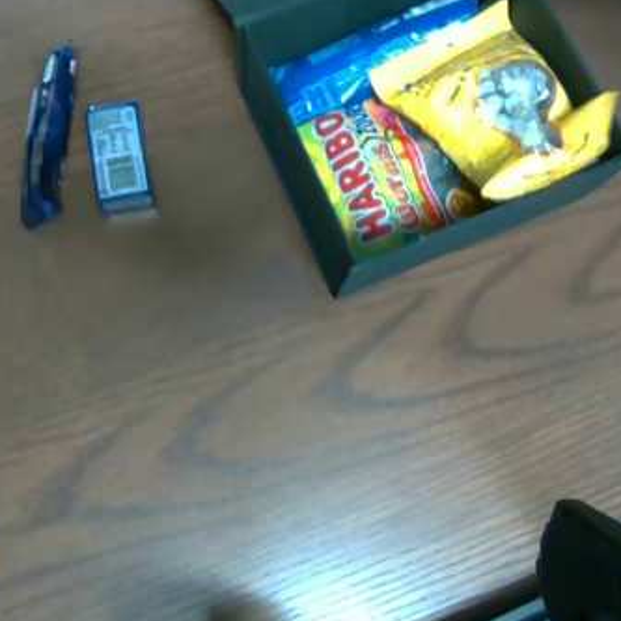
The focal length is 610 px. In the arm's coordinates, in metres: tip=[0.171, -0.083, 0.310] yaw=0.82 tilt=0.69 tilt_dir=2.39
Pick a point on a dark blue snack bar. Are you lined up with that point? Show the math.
Dark blue snack bar: at (51, 110)
Where the gripper would land, going straight down: (250, 476)
Offset right in the image: about -0.149 m
Offset up in the image: about 0.255 m
Image right, in the arm's axes = (cos(yaw), sin(yaw)) = (cos(0.82), sin(0.82)) = (0.682, 0.731)
Image up, in the arm's axes = (-sin(yaw), cos(yaw)) = (-0.731, 0.682)
Move = offset right * image right + offset up * image up = -0.149 * (0.682, 0.731) + 0.255 * (-0.731, 0.682) = (-0.288, 0.065) m
Target = tip + move = (0.171, -0.083) + (-0.288, 0.065) = (-0.117, -0.018) m
Distance to move = sqrt((-0.288)^2 + 0.065^2) = 0.295 m
Lined up (within 0.02 m)? 0.295 >= 0.02, so no
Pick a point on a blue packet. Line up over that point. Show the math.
Blue packet: at (319, 81)
Where the gripper would land, going straight down: (250, 476)
Offset right in the image: about 0.045 m
Offset up in the image: about 0.272 m
Image right, in the arm's axes = (cos(yaw), sin(yaw)) = (cos(0.82), sin(0.82)) = (0.682, 0.731)
Image up, in the arm's axes = (-sin(yaw), cos(yaw)) = (-0.731, 0.682)
Move = offset right * image right + offset up * image up = 0.045 * (0.682, 0.731) + 0.272 * (-0.731, 0.682) = (-0.168, 0.218) m
Target = tip + move = (0.171, -0.083) + (-0.168, 0.218) = (0.003, 0.135) m
Distance to move = sqrt((-0.168)^2 + 0.218^2) = 0.275 m
Lined up before the move (within 0.02 m)? 0.275 >= 0.02, so no
